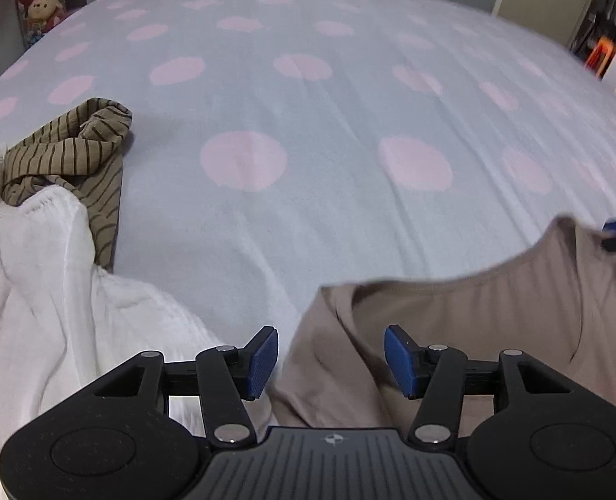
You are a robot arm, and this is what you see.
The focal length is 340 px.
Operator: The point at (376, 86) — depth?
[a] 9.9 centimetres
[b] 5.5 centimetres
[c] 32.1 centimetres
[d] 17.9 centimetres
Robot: c
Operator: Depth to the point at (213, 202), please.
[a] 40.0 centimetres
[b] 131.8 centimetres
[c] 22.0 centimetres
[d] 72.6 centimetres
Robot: c
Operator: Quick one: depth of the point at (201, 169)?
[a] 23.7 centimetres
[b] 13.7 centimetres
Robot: a
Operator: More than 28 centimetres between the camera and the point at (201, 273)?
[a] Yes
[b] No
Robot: b
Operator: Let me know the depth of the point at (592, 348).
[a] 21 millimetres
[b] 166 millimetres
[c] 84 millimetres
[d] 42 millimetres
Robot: b
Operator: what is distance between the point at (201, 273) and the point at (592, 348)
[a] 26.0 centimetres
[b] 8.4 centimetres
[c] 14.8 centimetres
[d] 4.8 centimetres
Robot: a
